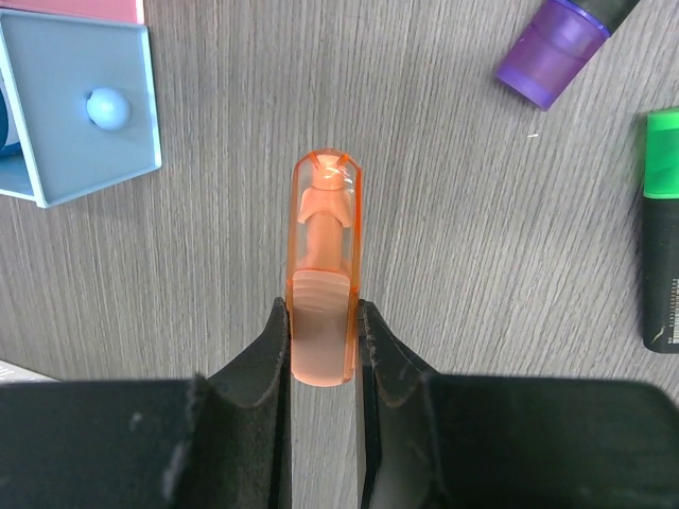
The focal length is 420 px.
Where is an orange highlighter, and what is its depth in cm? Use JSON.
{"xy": [324, 266], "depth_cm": 12.9}
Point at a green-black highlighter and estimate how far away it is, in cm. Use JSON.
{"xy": [663, 227], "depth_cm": 16.4}
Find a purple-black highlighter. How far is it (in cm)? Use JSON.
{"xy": [562, 36], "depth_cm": 15.0}
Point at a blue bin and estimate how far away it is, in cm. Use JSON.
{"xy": [80, 118], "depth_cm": 18.2}
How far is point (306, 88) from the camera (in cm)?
20.0
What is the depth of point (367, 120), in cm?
19.7
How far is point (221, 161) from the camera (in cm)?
22.7
